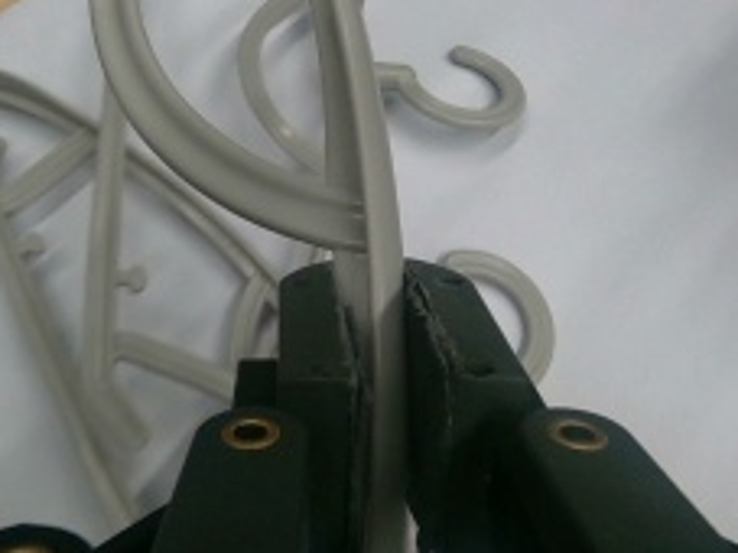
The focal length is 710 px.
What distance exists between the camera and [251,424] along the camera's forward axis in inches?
2.88

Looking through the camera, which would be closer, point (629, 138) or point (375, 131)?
point (375, 131)

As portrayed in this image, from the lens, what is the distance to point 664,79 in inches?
14.67

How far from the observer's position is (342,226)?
97 millimetres

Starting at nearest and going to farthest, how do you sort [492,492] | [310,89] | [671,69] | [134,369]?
[492,492] → [134,369] → [310,89] → [671,69]

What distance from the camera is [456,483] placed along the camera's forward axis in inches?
3.11

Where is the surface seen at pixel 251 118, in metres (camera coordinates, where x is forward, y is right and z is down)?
(0.335, -0.057, -0.076)

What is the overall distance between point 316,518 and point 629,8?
0.39 m

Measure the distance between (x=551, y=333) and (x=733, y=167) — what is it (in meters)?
0.14

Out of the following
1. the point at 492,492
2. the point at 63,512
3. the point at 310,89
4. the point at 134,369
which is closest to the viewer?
the point at 492,492

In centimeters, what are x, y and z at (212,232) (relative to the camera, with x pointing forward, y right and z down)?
(29.7, -6.7, -1.9)

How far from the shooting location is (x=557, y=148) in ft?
1.14

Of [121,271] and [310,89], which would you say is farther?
[310,89]

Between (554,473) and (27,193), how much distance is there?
0.937 feet

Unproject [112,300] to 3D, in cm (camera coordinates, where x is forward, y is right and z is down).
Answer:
(28.5, -10.7, 1.0)

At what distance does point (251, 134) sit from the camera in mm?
330

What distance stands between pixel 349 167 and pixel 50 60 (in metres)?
0.30

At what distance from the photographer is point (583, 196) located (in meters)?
0.34

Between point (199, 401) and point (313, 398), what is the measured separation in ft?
0.67

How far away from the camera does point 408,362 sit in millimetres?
94

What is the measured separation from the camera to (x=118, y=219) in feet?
0.99

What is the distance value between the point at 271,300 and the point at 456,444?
212 millimetres

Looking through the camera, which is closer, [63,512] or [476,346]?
[476,346]
